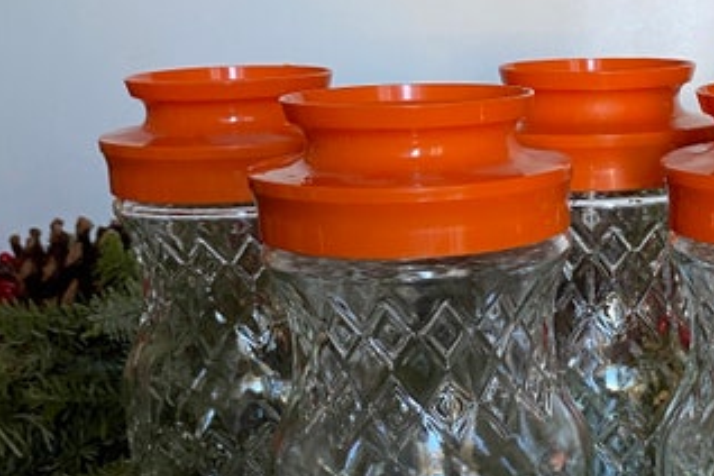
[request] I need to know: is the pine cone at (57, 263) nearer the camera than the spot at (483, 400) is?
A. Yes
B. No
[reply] B
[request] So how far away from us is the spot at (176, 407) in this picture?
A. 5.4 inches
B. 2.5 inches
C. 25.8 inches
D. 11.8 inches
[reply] C
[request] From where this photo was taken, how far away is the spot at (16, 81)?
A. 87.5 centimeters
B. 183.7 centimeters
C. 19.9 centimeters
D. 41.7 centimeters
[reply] A
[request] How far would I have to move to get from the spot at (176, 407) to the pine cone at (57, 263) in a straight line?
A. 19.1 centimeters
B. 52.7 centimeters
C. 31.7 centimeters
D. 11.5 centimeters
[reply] A
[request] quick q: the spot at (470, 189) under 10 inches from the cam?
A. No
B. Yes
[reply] A
